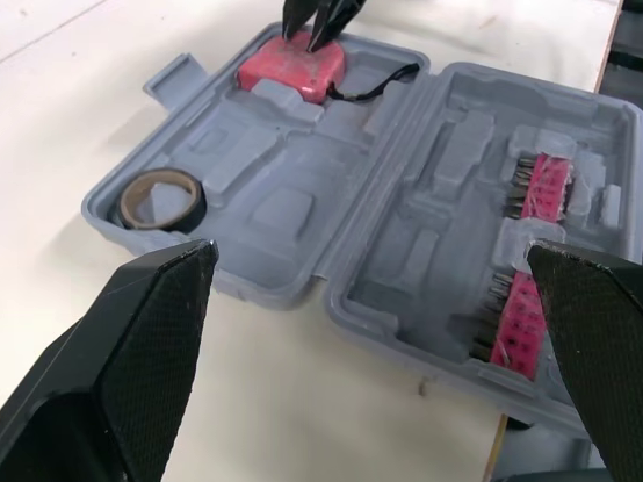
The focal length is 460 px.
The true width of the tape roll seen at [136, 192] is 4.5 cm.
